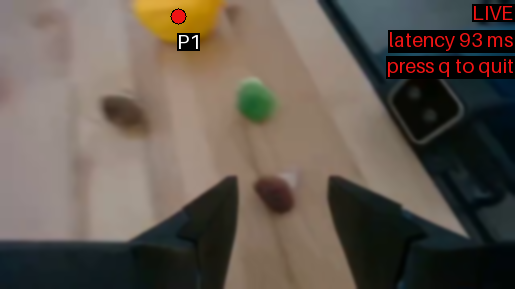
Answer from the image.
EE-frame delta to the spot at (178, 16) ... Left 73mm, up 82mm, forward 127mm.
